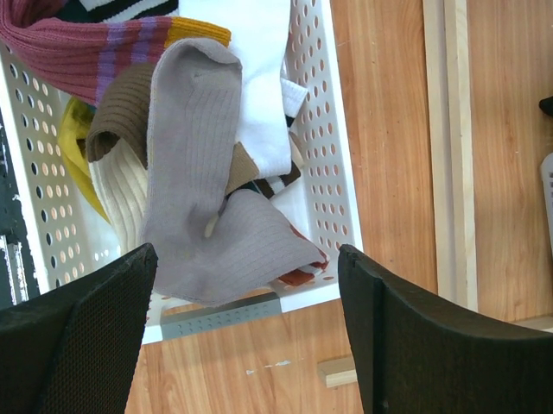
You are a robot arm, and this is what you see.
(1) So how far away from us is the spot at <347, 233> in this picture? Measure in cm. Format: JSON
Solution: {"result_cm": 26.9}
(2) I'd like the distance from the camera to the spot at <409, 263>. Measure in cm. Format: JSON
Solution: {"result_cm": 37.1}
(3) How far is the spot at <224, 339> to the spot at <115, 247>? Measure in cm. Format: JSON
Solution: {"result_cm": 12.5}
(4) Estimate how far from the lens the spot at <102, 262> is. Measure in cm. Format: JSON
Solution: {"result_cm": 29.8}
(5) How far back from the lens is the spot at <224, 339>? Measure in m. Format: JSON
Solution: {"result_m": 0.332}
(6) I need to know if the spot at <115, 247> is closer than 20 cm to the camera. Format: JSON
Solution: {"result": false}
